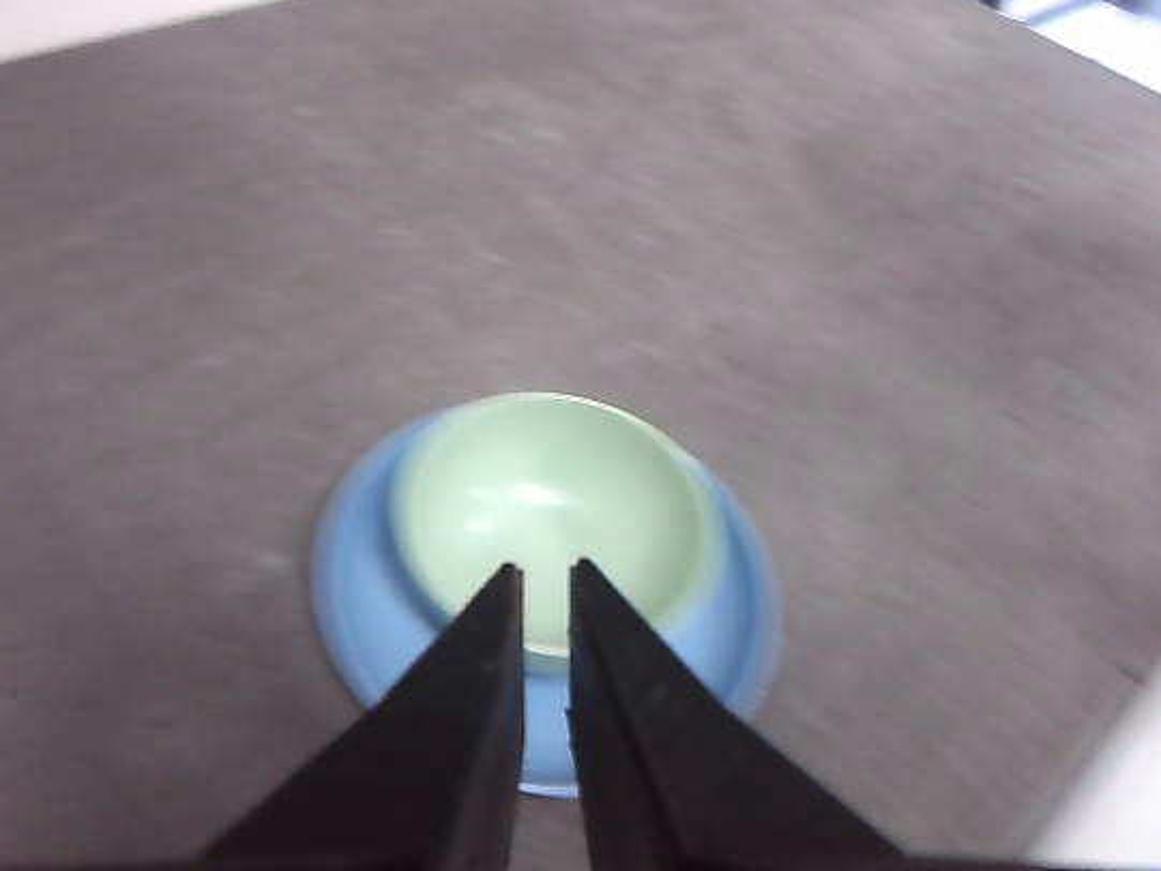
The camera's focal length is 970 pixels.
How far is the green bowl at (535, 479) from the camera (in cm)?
44.0
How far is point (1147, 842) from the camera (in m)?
0.404
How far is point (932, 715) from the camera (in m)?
0.435
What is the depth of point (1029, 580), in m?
0.493
